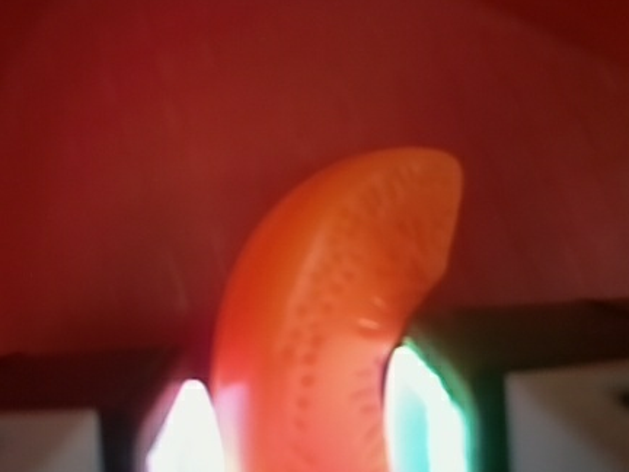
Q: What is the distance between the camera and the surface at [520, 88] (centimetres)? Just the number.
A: 8
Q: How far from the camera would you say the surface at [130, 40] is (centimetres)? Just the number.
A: 7
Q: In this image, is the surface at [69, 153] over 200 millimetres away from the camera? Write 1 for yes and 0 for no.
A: 0
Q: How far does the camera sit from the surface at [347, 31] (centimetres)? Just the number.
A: 8
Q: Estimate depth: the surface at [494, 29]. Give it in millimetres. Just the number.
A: 76
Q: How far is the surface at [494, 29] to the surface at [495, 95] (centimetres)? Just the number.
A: 1
